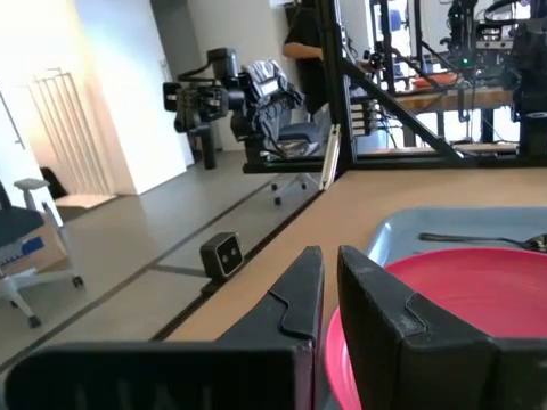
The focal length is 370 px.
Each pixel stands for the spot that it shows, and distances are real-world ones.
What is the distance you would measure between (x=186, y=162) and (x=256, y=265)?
4.90m

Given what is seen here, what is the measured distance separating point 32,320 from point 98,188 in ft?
8.68

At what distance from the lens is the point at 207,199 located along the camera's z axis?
12.896ft

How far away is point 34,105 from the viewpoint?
14.440 feet

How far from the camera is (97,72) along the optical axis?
4044 mm

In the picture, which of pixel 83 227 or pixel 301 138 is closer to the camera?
pixel 301 138

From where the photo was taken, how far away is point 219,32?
484.4cm

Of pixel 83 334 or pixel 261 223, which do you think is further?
pixel 261 223

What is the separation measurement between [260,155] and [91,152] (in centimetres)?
413.0

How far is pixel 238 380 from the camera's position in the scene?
0.115 ft

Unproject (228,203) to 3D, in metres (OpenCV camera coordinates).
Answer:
(-0.436, -0.016, 3.724)

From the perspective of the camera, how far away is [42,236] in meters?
2.79

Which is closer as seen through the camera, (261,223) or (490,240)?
(490,240)

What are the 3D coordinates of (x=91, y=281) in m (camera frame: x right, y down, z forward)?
(-1.281, 0.546, 2.717)

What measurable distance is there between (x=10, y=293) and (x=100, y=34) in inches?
112.78

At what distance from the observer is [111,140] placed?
4.37 meters

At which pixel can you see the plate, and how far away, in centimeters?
[508,297], 32.6 centimeters

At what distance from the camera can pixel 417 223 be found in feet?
1.68
